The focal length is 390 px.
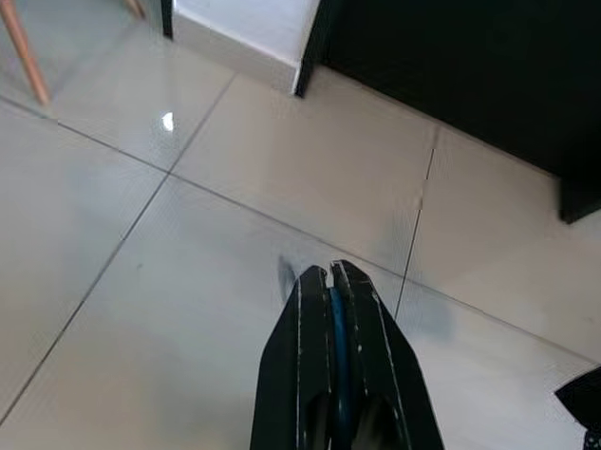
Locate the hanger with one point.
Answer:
(336, 324)

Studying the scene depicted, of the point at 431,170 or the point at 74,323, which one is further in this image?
the point at 431,170

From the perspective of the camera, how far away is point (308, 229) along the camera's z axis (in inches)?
34.80

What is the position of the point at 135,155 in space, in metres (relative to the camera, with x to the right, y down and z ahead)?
(-0.373, -0.159, 0.873)

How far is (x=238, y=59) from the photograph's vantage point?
3.259ft

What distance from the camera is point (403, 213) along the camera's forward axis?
95.4 centimetres

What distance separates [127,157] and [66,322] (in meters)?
0.369

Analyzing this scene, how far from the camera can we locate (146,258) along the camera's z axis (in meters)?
0.792

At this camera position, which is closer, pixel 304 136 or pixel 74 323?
pixel 74 323

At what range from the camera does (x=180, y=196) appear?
0.859 m

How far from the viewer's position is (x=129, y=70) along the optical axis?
956 mm

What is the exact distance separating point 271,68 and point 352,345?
1.005 metres

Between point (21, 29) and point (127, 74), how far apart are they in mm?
221

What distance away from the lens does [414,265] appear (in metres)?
0.901

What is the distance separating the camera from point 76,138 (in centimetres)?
86.1

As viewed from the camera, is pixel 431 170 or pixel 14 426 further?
pixel 431 170

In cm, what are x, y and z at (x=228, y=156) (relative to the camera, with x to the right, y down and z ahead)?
(-17.1, -16.5, 91.9)

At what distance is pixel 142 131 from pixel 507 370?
0.987m
